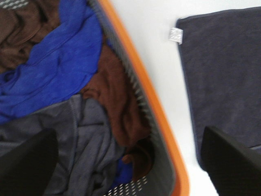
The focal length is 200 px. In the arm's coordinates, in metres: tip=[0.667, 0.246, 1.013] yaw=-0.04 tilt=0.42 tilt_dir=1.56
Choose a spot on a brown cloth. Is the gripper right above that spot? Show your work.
Brown cloth: pixel (118, 106)
Where the gripper would land: (128, 116)
Error right in the picture ≈ -0.016 m
Error up in the picture ≈ 0.014 m
Picture right, in the arm's axes = (cos(yaw), sin(yaw)) = (cos(-0.04), sin(-0.04)) = (0.999, -0.040)
Picture up, in the arm's axes = (-sin(yaw), cos(yaw)) = (0.040, 0.999)
Move = error right · picture right + error up · picture up = -0.016 · (0.999, -0.040) + 0.014 · (0.040, 0.999) = (-0.015, 0.015) m
Goal = tip + move = (0.667, 0.246) + (-0.015, 0.015) = (0.652, 0.261) m
Distance to move = √((-0.015)² + 0.015²) = 0.021 m
Lined up (within 0.02 m)? 0.021 ≥ 0.02, so no
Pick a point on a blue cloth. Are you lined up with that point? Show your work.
Blue cloth: pixel (53, 69)
Where the gripper would land: (128, 116)
Error right in the picture ≈ -0.134 m
Error up in the picture ≈ 0.077 m
Picture right, in the arm's axes = (cos(yaw), sin(yaw)) = (cos(-0.04), sin(-0.04)) = (0.999, -0.040)
Picture up, in the arm's axes = (-sin(yaw), cos(yaw)) = (0.040, 0.999)
Move = error right · picture right + error up · picture up = -0.134 · (0.999, -0.040) + 0.077 · (0.040, 0.999) = (-0.131, 0.082) m
Goal = tip + move = (0.667, 0.246) + (-0.131, 0.082) = (0.536, 0.328) m
Distance to move = √((-0.131)² + 0.082²) = 0.155 m
Lined up (within 0.02 m)? 0.155 ≥ 0.02, so no
